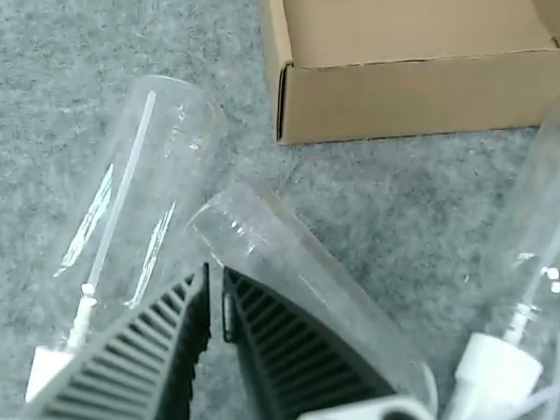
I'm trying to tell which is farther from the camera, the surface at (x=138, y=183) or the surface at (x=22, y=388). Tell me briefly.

The surface at (x=138, y=183), it's more distant.

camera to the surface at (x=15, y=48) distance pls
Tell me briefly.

I'd say 25.1 cm.

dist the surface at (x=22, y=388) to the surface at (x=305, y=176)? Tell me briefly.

Around 13.8 cm.

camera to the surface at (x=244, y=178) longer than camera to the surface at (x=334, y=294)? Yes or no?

Yes.

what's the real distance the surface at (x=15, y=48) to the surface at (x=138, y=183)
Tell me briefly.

About 11.4 cm.

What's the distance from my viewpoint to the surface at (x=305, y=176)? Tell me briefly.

Around 21.5 cm.

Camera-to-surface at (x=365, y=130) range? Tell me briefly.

Roughly 21.7 cm from the viewpoint.

